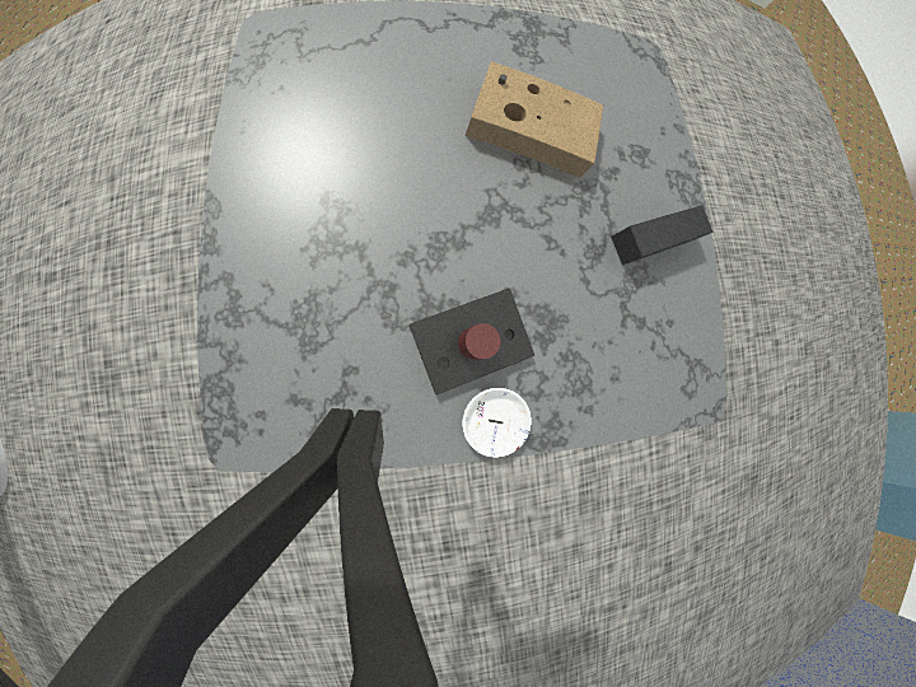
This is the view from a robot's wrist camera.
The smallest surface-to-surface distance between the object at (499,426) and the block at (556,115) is 7.6 inches.
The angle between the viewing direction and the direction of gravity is 9°.
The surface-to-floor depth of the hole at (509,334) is 0.2 inches.
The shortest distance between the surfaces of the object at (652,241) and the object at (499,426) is 5.8 inches.
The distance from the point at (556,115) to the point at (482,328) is 7.7 inches.
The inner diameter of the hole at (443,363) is 0.4 inches.
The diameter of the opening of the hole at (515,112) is 0.7 inches.
